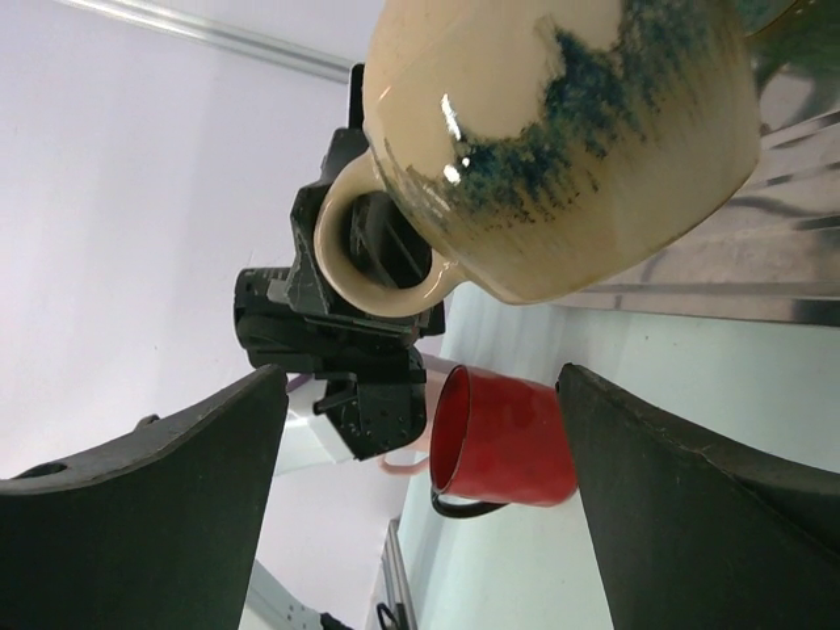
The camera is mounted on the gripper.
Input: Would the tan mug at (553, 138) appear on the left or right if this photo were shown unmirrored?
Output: right
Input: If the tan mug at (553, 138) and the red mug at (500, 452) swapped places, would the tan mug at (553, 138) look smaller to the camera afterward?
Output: yes
